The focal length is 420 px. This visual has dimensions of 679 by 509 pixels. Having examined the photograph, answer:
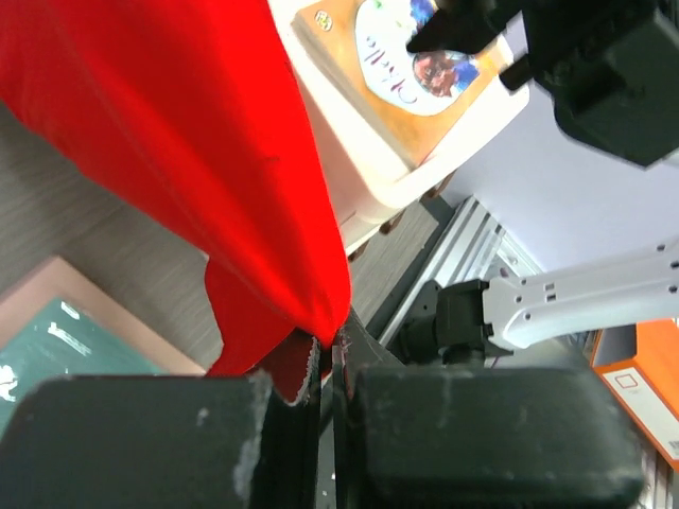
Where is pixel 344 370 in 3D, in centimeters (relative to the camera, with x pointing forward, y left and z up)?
(8.3, -0.1, -2.3)

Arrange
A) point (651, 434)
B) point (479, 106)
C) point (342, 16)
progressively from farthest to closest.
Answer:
point (651, 434), point (479, 106), point (342, 16)

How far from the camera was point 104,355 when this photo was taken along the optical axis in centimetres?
34.8

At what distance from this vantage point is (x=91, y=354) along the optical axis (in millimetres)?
342

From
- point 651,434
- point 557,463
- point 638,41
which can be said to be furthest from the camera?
point 651,434

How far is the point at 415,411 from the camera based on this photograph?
3.3 cm

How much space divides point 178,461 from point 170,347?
398mm

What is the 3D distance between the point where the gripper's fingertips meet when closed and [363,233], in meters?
0.147

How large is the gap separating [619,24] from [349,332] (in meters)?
0.112

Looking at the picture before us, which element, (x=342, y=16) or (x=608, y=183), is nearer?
(x=342, y=16)

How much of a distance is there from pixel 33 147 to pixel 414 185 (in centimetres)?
37.2

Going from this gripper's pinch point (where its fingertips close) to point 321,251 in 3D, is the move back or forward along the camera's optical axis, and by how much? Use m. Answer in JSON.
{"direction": "back", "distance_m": 0.032}

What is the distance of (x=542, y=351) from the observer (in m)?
0.669

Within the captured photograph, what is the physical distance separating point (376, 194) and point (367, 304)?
0.298 m

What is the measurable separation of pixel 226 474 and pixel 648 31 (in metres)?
0.143

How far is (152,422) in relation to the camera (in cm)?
3.1

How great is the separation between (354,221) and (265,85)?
0.164 meters

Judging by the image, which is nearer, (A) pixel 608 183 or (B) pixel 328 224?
(B) pixel 328 224

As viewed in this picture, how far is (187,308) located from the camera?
417 millimetres

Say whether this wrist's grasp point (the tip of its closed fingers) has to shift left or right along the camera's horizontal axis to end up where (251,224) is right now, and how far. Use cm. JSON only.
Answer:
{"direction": "left", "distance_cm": 2.3}

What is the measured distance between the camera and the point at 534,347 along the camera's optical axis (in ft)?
2.171

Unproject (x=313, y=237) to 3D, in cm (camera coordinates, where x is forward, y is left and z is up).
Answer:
(11.7, 0.8, 0.6)

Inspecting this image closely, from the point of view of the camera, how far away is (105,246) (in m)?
0.399

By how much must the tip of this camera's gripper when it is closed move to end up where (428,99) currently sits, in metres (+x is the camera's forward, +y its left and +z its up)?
(0.171, -0.071, 0.140)

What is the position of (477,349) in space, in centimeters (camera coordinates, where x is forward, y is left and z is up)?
(41.3, -13.7, -9.2)

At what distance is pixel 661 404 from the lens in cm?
62.9

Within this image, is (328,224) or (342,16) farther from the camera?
(342,16)
